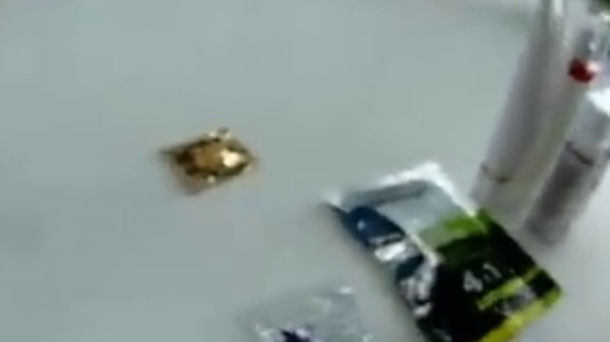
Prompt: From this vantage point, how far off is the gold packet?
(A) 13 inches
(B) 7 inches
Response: A

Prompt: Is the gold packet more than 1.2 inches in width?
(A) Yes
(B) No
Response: A

